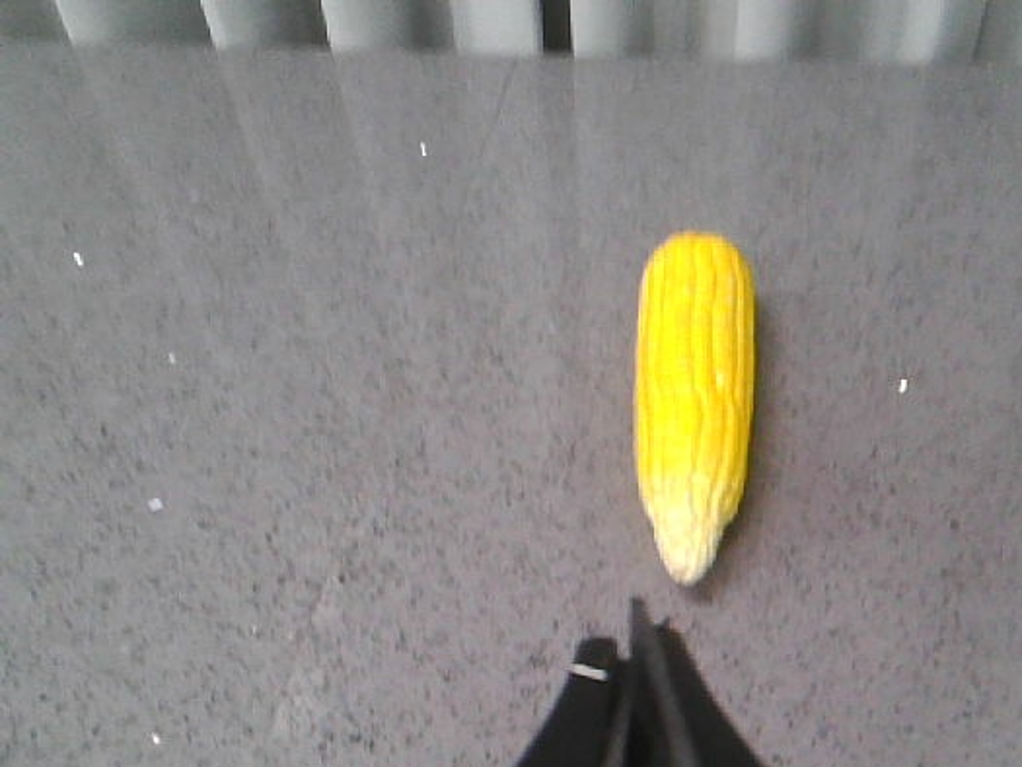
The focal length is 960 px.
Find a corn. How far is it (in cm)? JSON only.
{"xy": [693, 329], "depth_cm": 38.9}
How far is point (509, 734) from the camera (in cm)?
31.6
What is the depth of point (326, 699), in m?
0.33
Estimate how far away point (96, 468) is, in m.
0.40
